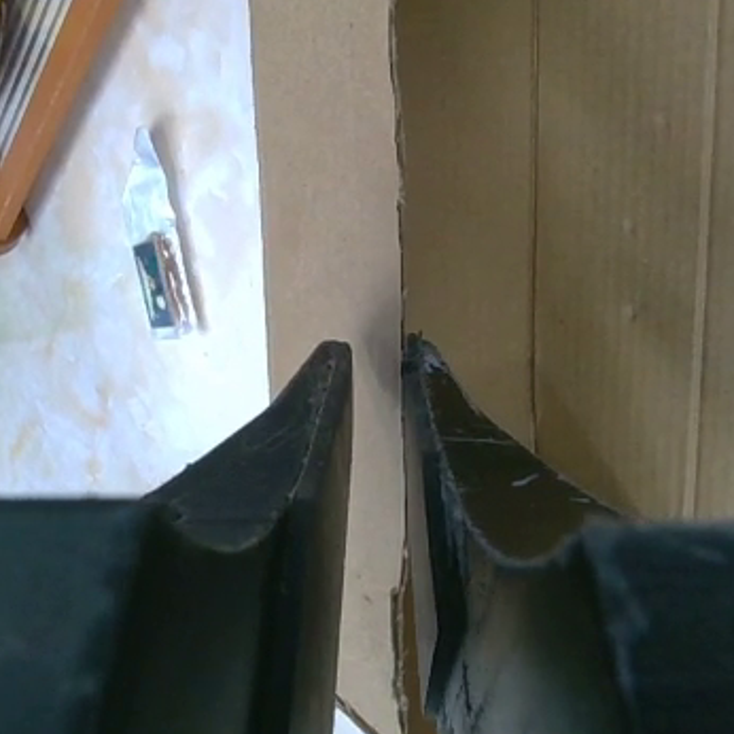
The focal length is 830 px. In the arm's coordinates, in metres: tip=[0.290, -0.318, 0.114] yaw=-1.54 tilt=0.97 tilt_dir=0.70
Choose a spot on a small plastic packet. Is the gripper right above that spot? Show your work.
Small plastic packet: pixel (151, 219)
Going straight down, the gripper lands at: (629, 281)
Error right in the picture ≈ -0.228 m
Error up in the picture ≈ -0.002 m
Picture right, in the arm's axes = (cos(yaw), sin(yaw)) = (cos(-1.54), sin(-1.54)) = (0.031, -1.000)
Picture up, in the arm's axes = (-sin(yaw), cos(yaw)) = (1.000, 0.031)
Move = error right · picture right + error up · picture up = -0.228 · (0.031, -1.000) + (-0.002) · (1.000, 0.031) = (-0.009, 0.228) m
Goal = tip + move = (0.290, -0.318) + (-0.009, 0.228) = (0.281, -0.090) m
Length of the move = √((-0.009)² + 0.228²) = 0.228 m
Lined up (within 0.02 m)? 0.228 ≥ 0.02, so no
